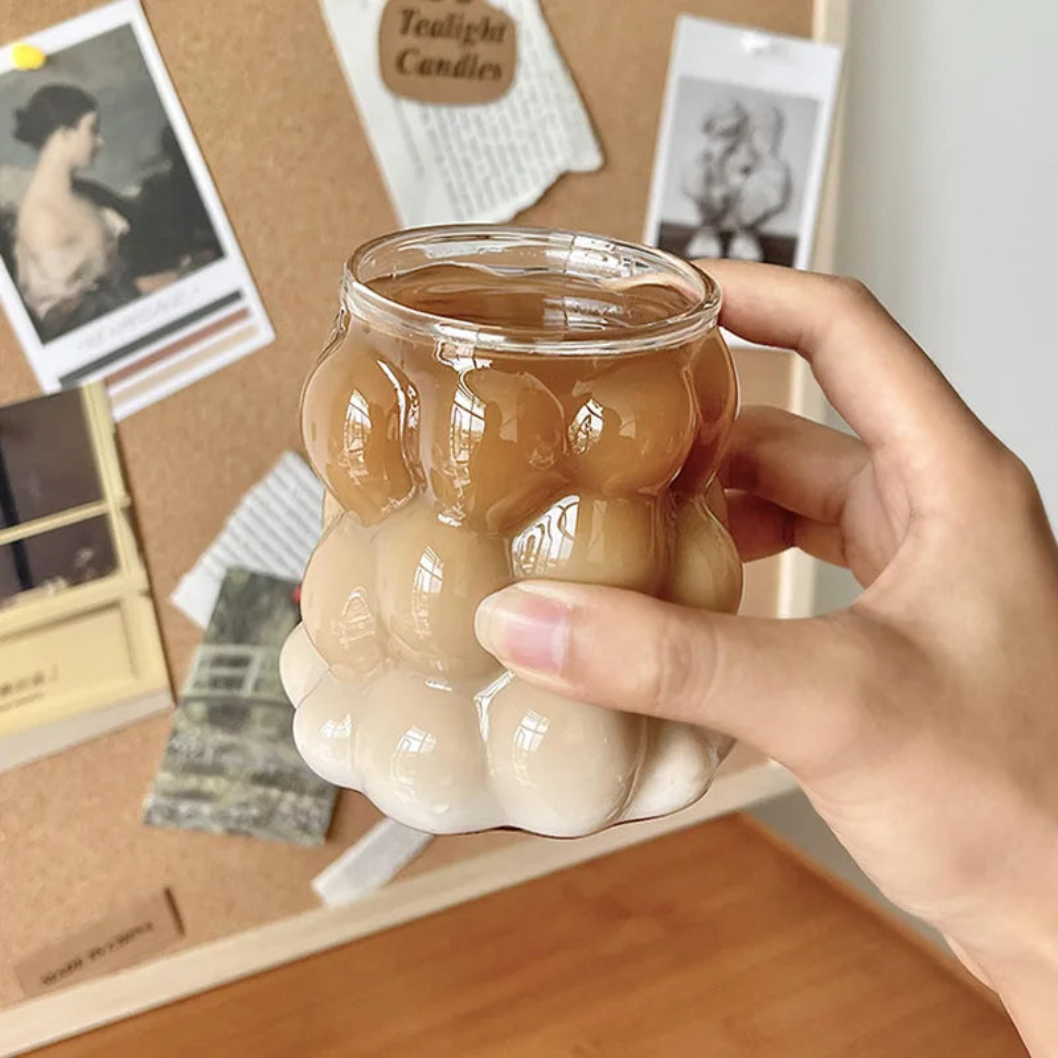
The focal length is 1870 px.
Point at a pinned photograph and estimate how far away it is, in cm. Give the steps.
Position in the image: (241, 728)
Opposite edges: (238, 833), (246, 571)
Span in the image = sqrt((246 - 238)**2 + (833 - 571)**2) = 262 px
Real span ~ 6.8 cm
Depth = focal length * real span / span in the image = 1870 * 6.8 / 262 = 48.5 cm
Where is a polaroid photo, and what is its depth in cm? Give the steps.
Position in the image: (741, 144)
Opposite edges: (728, 255), (757, 31)
Span in the image = sqrt((757 - 728)**2 + (255 - 31)**2) = 226 px
Real span ~ 6.2 cm
Depth = focal length * real span / span in the image = 1870 * 6.2 / 226 = 51.3 cm
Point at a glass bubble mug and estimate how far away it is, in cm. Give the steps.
Position in the image: (499, 496)
Opposite edges: (462, 829), (546, 232)
Span in the image = sqrt((546 - 462)**2 + (829 - 232)**2) = 603 px
Real span ~ 11.0 cm
Depth = focal length * real span / span in the image = 1870 * 11.0 / 603 = 34.1 cm
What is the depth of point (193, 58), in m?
0.429
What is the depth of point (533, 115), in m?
0.473
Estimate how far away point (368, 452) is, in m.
0.336
